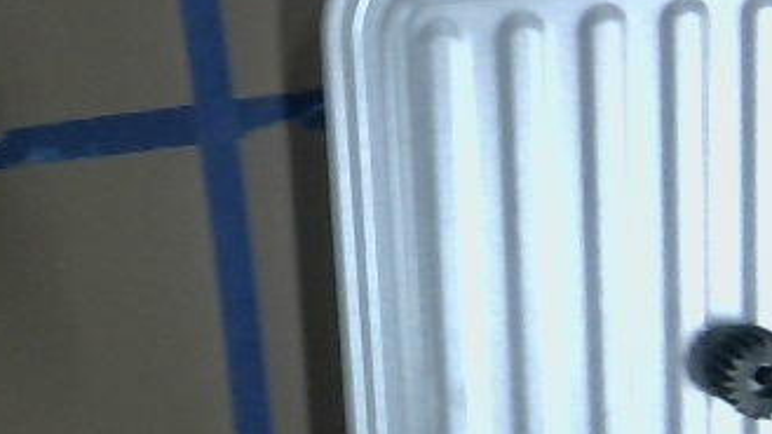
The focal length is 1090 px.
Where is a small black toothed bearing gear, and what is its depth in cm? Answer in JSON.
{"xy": [745, 367], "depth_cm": 26.9}
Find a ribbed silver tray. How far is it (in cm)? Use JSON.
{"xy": [641, 116], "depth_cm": 27.1}
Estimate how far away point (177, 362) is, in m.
0.279
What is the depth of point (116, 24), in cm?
26.6
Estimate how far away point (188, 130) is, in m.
0.270
